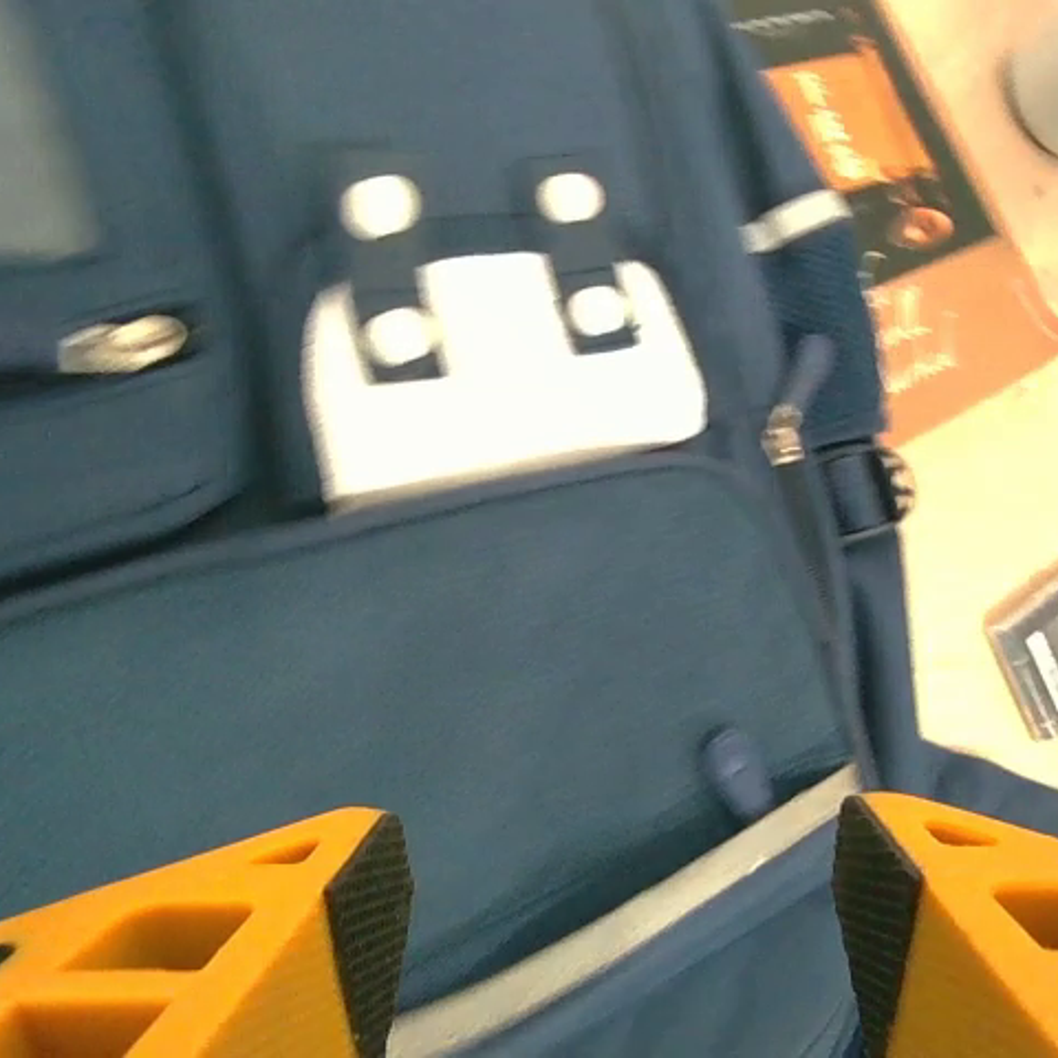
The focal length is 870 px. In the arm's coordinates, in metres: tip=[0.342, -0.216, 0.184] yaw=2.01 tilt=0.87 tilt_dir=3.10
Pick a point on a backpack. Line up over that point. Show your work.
Backpack: pixel (461, 662)
Going straight down, the gripper lands at: (379, 813)
Error right in the picture: about 0.016 m
Error up in the picture: about 0.034 m
Picture right, in the arm's axes = (cos(yaw), sin(yaw)) = (cos(2.01), sin(2.01)) = (-0.425, 0.905)
Picture up, in the arm's axes = (-sin(yaw), cos(yaw)) = (-0.905, -0.425)
Move = error right * picture right + error up * picture up = 0.016 * (-0.425, 0.905) + 0.034 * (-0.905, -0.425) = (-0.038, 0.000) m
New position = tip + move = (0.342, -0.216) + (-0.038, 0.000) = (0.304, -0.216) m
Distance to move = sqrt((-0.038)^2 + 0.000^2) = 0.038 m
Lined up before the move (within 0.02 m)? 0.038 >= 0.02, so no
